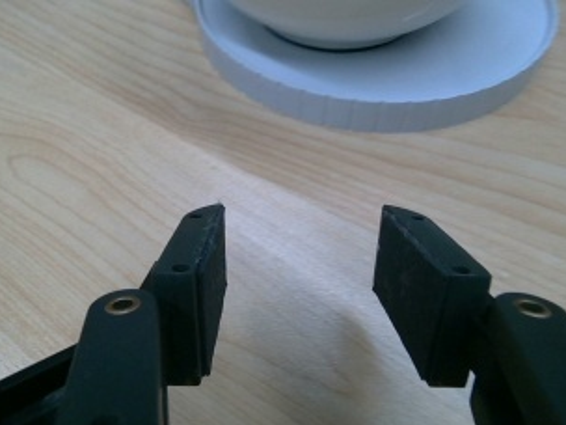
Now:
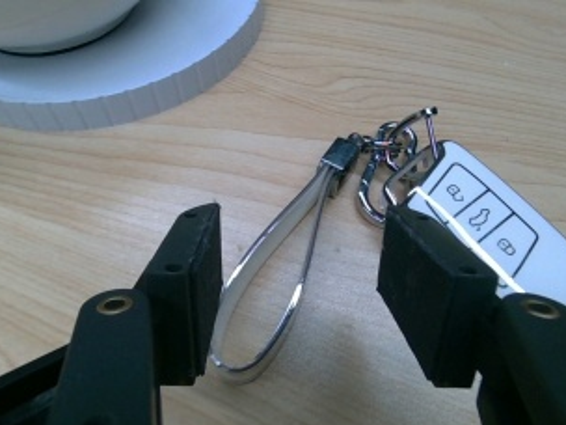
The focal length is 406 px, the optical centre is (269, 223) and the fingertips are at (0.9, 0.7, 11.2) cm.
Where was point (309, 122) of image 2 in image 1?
out of view
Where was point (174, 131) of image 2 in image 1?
[465, 149]
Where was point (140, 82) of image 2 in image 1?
[424, 97]
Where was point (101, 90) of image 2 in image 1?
[383, 96]
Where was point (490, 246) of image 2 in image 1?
out of view
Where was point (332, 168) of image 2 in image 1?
out of view
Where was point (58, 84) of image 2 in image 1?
[337, 81]
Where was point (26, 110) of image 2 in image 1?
[302, 99]
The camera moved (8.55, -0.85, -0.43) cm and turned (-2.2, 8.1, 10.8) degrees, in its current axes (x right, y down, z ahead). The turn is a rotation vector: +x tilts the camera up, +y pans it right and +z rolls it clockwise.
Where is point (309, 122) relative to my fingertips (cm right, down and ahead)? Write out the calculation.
Same point in image 1: out of view, so can't triangulate
Estimated depth: about 17.0 cm
Right of the camera = (x - centre x) * depth / focal length = (309 - 269) * 17.0 / 406 = 1.7 cm
Down from the camera = (y - centre y) * depth / focal length = (122 - 223) * 17.0 / 406 = -4.2 cm
From the fingertips = (right, down, depth) - fingertips = (1.7, -4.2, 17.0) - (0.9, 0.7, 11.2) = (0.8, -4.9, 5.8) cm
Between the fingers? no
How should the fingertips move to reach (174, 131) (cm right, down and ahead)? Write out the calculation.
Same point in image 1: (465, 149)
Lens distortion: small
With the camera's turn undone = (465, 149) rotated by (2.2, -8.1, -10.8) degrees = (382, 108)
Parallax in x = 382 - 174 = 208 px
Pixels from centre = 382 - 269 = 113 px
Depth = (focal length * move right - pixels from centre * move ahead) / parallax = (406 * 8.55 - 113 * (-0.43)) / 208 = (3471.3 - (-48.59)) / 208 = 3519.89 / 208 = 16.9 cm
Right of the camera = (x - centre x) * depth / focal length = (174 - 269) * 16.9 / 406 = -4.0 cm
Down from the camera = (y - centre y) * depth / focal length = (131 - 223) * 16.9 / 406 = -3.8 cm
From the fingertips = (right, down, depth) - fingertips = (-4.0, -3.8, 16.9) - (0.9, 0.7, 11.2) = (-4.9, -4.5, 5.7) cm
Between the fingers? no
